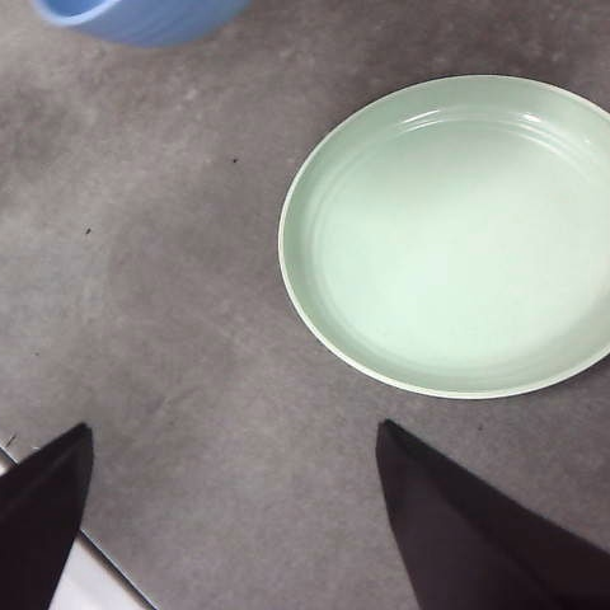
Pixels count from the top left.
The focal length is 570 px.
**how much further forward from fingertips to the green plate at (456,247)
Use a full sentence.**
The axial distance from the jaws to the green plate at (456,247) is 8.6 inches.

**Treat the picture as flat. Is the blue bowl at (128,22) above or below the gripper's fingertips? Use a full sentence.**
In the picture, the blue bowl at (128,22) is above the gripper's fingertips.

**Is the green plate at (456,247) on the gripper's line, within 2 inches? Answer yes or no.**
No.

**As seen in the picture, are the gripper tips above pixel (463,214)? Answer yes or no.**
No.

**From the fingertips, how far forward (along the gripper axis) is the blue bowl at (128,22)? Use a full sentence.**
The fingertips would draw level with the blue bowl at (128,22) after a forward move of 7.0 inches.

